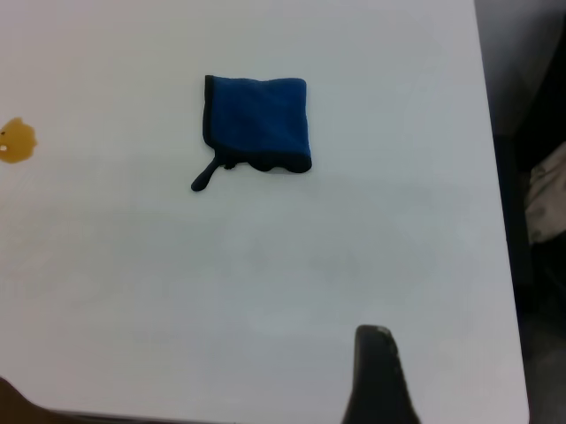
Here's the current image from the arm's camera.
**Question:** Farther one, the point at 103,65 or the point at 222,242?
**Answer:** point at 103,65

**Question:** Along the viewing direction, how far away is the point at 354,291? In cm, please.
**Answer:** 50.4

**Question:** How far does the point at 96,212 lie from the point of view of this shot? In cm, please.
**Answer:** 53.0

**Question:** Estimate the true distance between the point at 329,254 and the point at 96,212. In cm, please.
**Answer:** 23.1

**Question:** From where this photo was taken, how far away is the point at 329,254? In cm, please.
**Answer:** 51.9

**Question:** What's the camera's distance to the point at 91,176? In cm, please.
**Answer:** 54.7

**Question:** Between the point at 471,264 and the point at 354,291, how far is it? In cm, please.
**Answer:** 11.9

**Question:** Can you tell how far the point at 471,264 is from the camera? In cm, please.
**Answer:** 52.0

